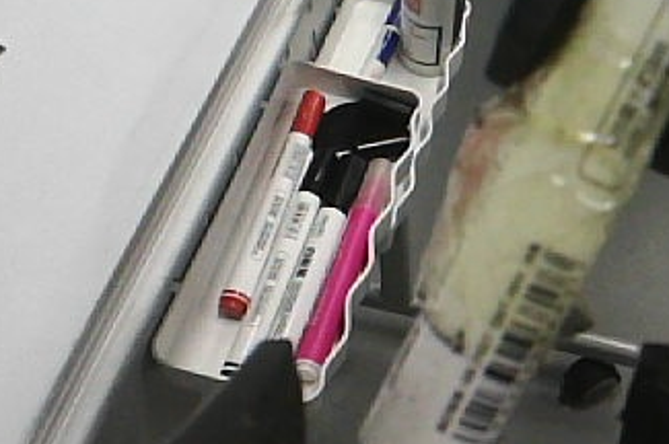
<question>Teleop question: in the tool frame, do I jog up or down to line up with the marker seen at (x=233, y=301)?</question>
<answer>Go down.</answer>
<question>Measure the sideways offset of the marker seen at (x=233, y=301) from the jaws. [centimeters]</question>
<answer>About 11.2 cm left, I think.</answer>
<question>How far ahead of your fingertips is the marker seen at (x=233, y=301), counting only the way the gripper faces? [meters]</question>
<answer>Looks like 0.354 m.</answer>
